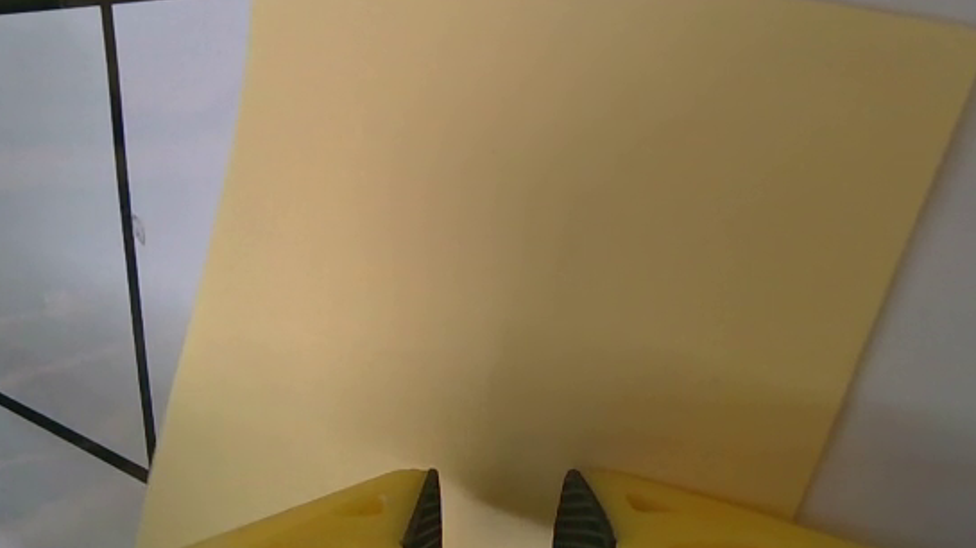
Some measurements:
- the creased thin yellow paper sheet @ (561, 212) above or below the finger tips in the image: above
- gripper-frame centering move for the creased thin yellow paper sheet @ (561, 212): 0.6 centimeters to the right, then 3.7 centimeters up
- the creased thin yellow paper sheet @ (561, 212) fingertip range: 3.9 centimeters
